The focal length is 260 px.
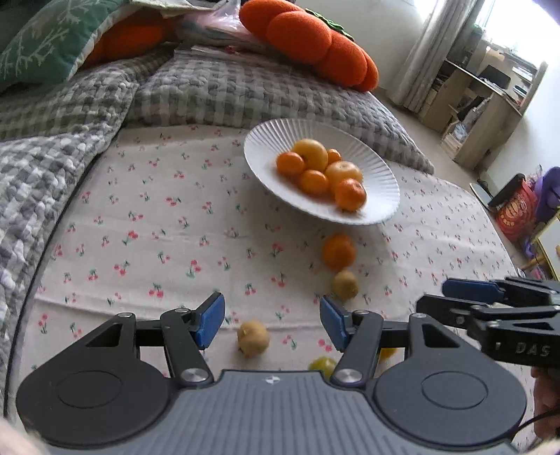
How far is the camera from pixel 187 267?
23.5 centimetres

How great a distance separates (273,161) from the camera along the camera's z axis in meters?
0.325

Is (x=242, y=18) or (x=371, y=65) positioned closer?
(x=242, y=18)

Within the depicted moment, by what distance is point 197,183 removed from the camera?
30.3 cm

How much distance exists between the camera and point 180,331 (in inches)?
3.25

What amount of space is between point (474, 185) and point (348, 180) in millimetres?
1803

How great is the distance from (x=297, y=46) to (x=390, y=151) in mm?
270

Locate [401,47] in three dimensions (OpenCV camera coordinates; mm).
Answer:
(1190, -1759, 1681)

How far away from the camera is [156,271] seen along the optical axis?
0.735ft

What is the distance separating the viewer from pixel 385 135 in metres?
0.433

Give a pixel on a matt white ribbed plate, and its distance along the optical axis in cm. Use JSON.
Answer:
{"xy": [382, 182], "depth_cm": 33.6}

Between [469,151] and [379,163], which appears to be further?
[469,151]

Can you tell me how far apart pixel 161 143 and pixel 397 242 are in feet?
1.172

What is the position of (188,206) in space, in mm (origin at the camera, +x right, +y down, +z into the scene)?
(-92, -37, 278)

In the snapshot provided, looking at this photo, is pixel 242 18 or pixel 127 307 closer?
pixel 127 307

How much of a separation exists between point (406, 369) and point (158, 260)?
226mm

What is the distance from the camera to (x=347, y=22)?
1.590 metres

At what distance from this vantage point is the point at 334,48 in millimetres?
401
